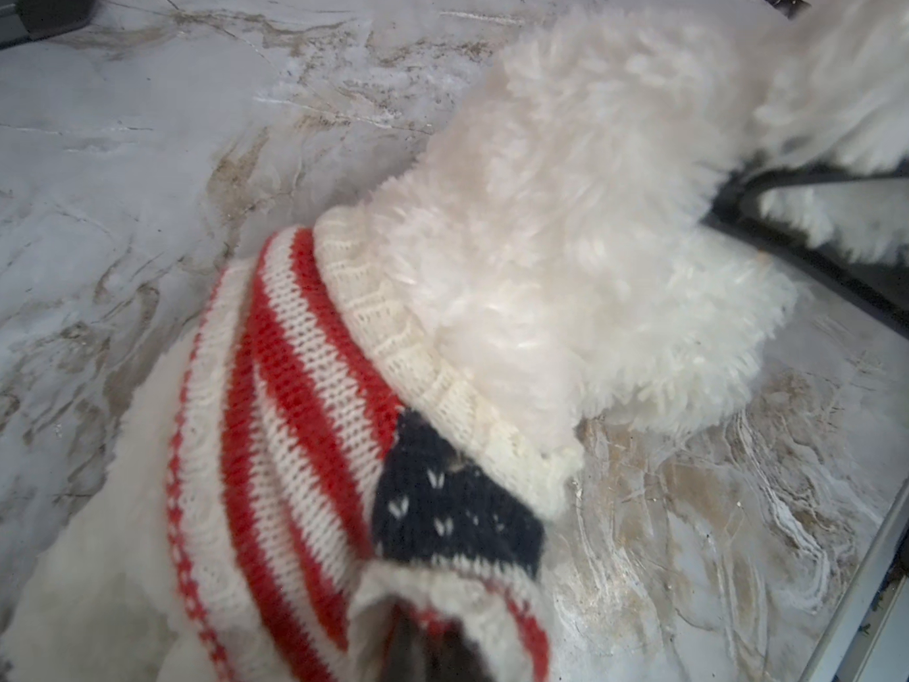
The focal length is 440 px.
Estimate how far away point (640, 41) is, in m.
0.08
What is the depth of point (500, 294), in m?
0.09
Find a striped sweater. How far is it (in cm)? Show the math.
Pixel: (364, 498)
Edge pixels: (172, 448), (561, 509)
Span in pixels = sqrt((561 - 172)^2 + (509 - 448)^2) = 394 px
Physical span ≈ 8.4 cm
Distance = focal length * physical span / span in pixels = 440 * 8.4 / 394 = 9.4 cm
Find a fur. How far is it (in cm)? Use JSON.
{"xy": [561, 274], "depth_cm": 8.8}
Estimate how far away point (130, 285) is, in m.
0.23
